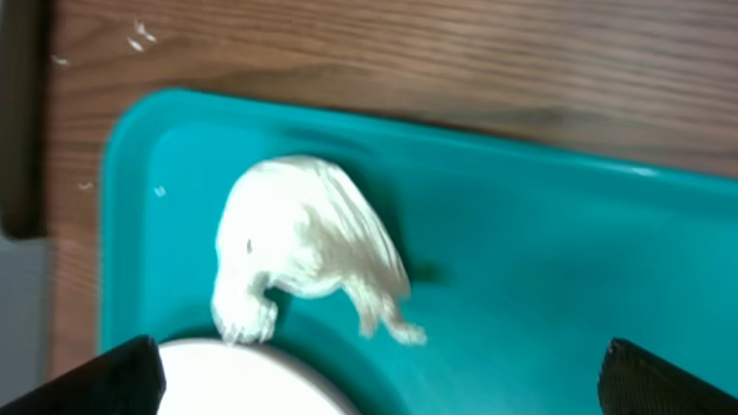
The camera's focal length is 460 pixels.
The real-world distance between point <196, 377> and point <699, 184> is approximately 25.0 cm.
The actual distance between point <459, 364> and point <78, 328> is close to 23.5 cm.
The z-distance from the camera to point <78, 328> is 28.7 cm.
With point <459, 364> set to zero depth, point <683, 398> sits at -13.9 cm.
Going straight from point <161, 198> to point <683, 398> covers 23.8 cm.
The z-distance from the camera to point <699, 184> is 15.2 cm.
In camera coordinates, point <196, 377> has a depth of 25.3 cm.
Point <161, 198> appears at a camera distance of 24.4 cm.
